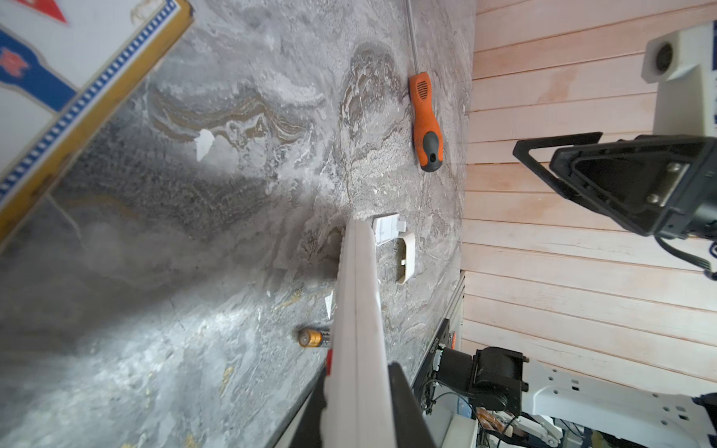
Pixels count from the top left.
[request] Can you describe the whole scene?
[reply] A grey, marble-patterned surface holds several small items and hand tools, with a long white object reaching up from the bottom centre of the view. On the right is a wall of pale wooden planks, with black and white mechanical equipment in front of it.
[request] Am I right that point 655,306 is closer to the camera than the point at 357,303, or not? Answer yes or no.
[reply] No
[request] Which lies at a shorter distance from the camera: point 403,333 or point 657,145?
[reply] point 657,145
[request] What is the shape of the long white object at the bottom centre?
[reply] Long and narrow, like a bar
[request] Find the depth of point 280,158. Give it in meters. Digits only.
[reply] 0.149
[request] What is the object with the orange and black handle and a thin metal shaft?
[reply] A screwdriver
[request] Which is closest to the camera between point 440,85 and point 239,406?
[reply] point 239,406
